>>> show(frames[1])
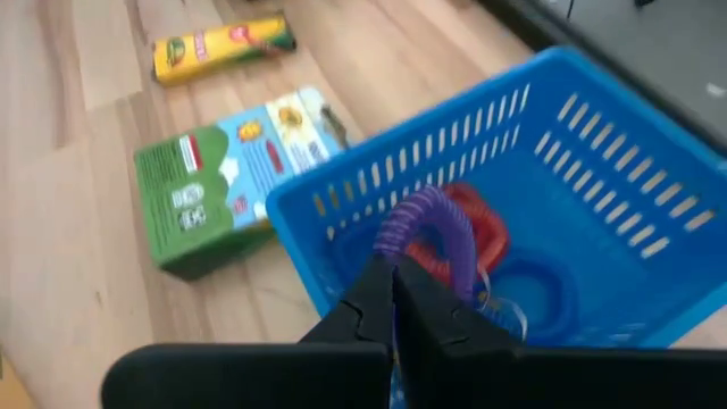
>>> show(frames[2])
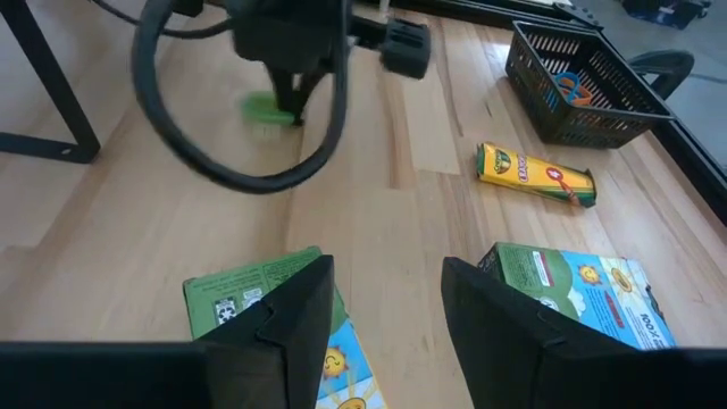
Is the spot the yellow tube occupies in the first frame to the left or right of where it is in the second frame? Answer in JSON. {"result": "left"}
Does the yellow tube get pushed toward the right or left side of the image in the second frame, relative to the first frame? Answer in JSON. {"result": "right"}
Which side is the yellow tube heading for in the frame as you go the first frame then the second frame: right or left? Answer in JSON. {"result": "right"}
